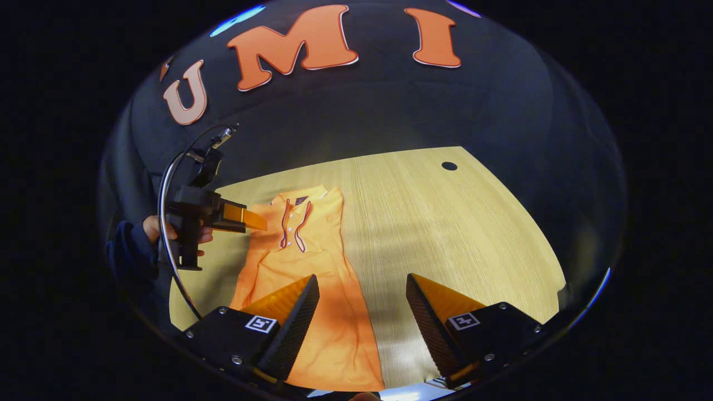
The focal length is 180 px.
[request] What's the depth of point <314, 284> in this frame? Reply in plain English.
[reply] The depth is 5.3 in.
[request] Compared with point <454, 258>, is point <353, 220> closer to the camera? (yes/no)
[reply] No
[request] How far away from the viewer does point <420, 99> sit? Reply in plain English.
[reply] 16.9 in, roughly.
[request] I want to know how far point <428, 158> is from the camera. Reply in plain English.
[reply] Maybe 22.3 in.
